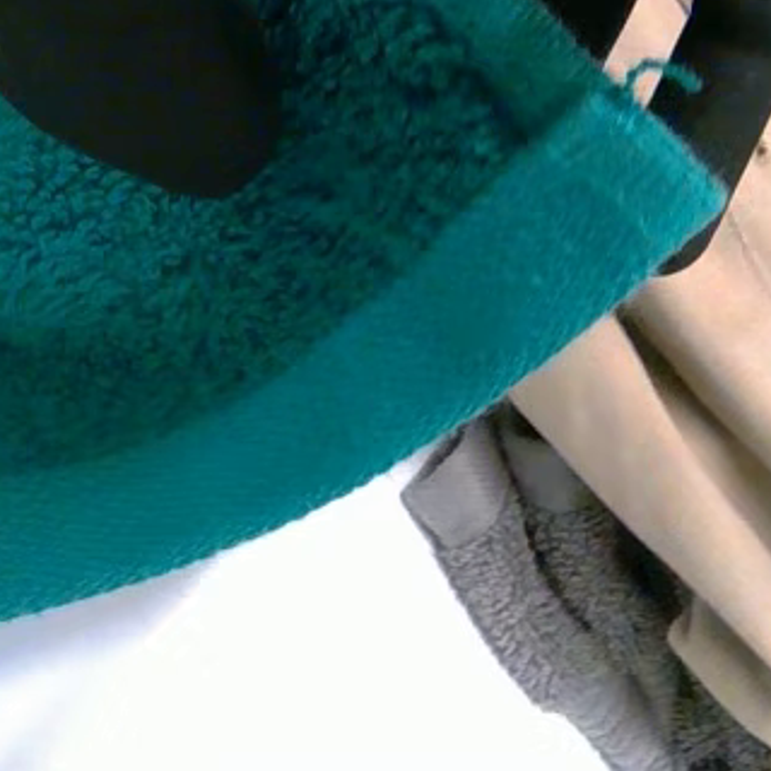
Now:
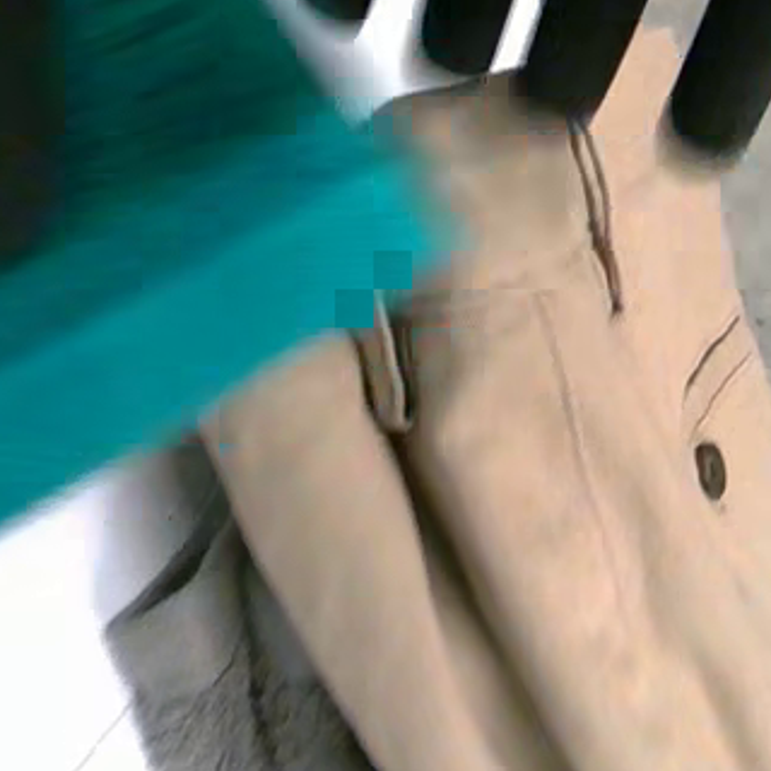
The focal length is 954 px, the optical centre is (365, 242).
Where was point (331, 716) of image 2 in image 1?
[597, 534]
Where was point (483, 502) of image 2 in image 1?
[681, 306]
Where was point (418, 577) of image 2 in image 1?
[642, 379]
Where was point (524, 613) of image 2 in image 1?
[734, 386]
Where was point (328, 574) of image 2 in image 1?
[571, 392]
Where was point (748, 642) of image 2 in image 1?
out of view
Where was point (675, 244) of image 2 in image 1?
out of view
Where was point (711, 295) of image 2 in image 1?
out of view
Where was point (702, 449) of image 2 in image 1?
out of view
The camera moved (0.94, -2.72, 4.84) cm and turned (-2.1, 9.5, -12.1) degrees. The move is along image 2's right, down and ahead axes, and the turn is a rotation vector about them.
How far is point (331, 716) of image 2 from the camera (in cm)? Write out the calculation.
Same point in image 1: (597, 534)
Lens distortion: small
With the camera's turn undone = (597, 534) rotated by (2.1, -9.5, 12.1) degrees = (374, 515)
Parallax in y = 515 − 716 = -201 px
Pixels from centre = 515 − 242 = 273 px
Depth = (focal length × move down − pixels from centre × move ahead) ÷ parallax = (954 × (-2.72) − 273 × 4.84) ÷ (-201) = (-2594.88 − 1321.32) ÷ (-201) = -3916.2 ÷ (-201) = 19.5 cm
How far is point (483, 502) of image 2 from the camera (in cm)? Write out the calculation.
Same point in image 1: (681, 306)
Lens distortion: small
With the camera's turn undone = (681, 306) rotated by (2.1, -9.5, 12.1) degrees = (498, 315)
Parallax in y = 315 − 502 = -187 px
Pixels from centre = 315 − 242 = 73 px
Depth = (focal length × move down − pixels from centre × move ahead) ÷ parallax = (954 × (-2.72) − 73 × 4.84) ÷ (-187) = (-2594.88 − 353.32) ÷ (-187) = -2948.2 ÷ (-187) = 15.8 cm
